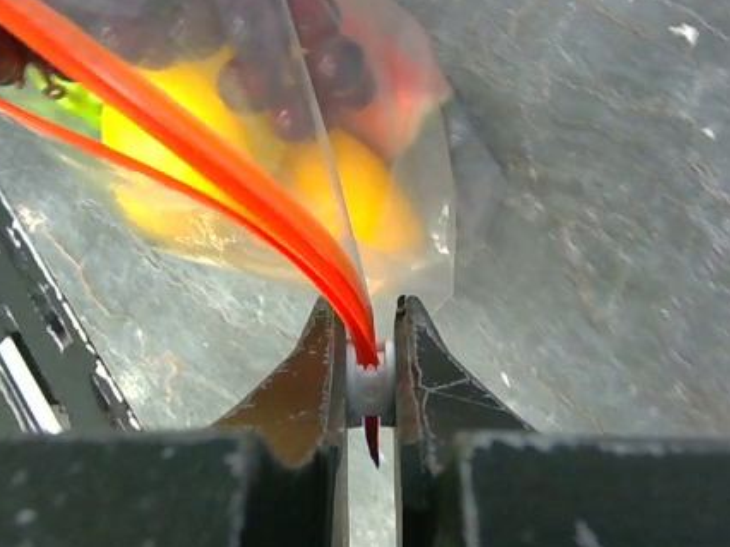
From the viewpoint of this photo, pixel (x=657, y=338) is 30cm away.
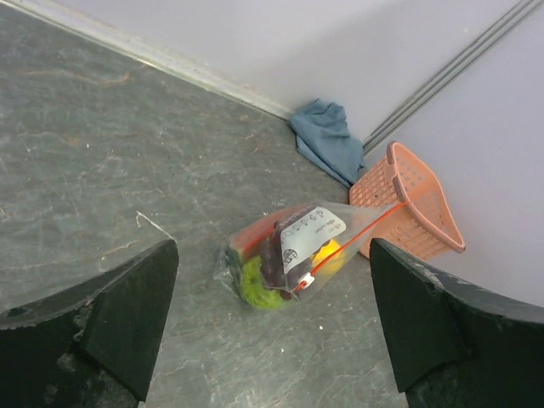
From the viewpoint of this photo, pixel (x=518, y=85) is 83cm away.
